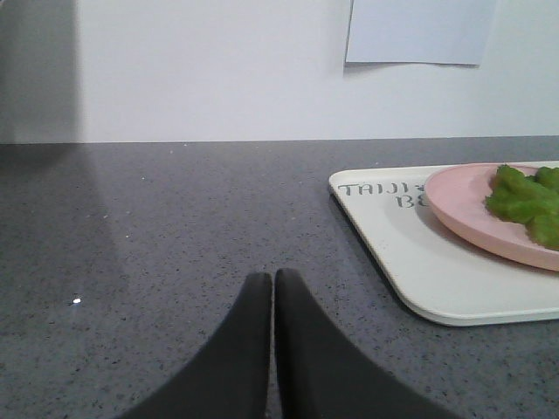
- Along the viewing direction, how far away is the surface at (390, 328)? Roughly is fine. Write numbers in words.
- Twenty-eight centimetres.
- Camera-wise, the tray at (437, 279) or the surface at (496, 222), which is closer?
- The tray at (437, 279).
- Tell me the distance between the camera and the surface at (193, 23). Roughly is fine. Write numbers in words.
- Sixty-two centimetres.
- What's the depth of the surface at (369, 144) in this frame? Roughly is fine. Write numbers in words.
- Sixty-seven centimetres.
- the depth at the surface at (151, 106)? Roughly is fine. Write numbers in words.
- Sixty-six centimetres.
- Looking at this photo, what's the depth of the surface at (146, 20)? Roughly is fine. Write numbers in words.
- Sixty-two centimetres.
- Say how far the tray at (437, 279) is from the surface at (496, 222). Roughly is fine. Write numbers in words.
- Twelve centimetres.
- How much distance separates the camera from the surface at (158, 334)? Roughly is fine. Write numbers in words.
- Twenty-seven centimetres.
